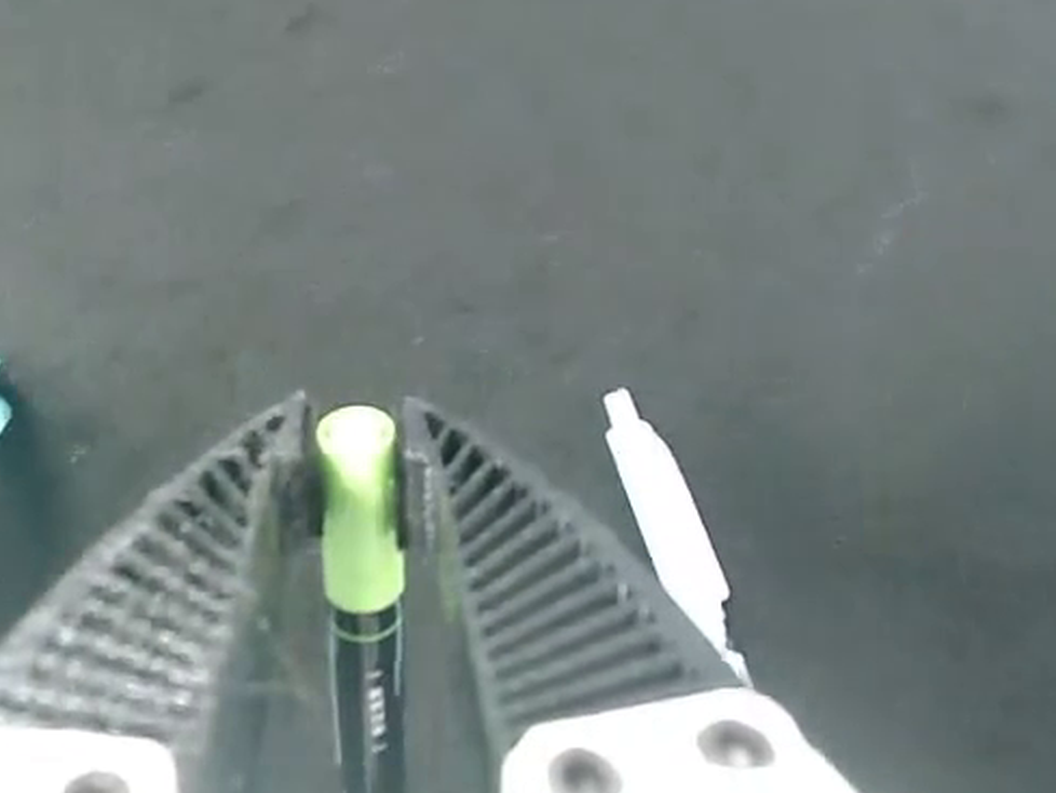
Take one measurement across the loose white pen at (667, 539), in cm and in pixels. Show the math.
True size ≈ 1.6 cm
Endpoints: (646, 548), (702, 525)
Size in the image = √((702 - 646)² + (548 - 525)²) = 61 px
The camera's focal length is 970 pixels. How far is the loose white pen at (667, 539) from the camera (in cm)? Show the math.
Distance = focal length × true size / size in the image = 970 × 1.6 / 61 = 25.4 cm
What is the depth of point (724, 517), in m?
0.258
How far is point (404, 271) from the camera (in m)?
0.298
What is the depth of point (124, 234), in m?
0.308
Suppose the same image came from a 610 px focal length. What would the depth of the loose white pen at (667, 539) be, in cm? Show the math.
Distance = focal length × true size / size in the image = 610 × 1.6 / 61 = 16.0 cm
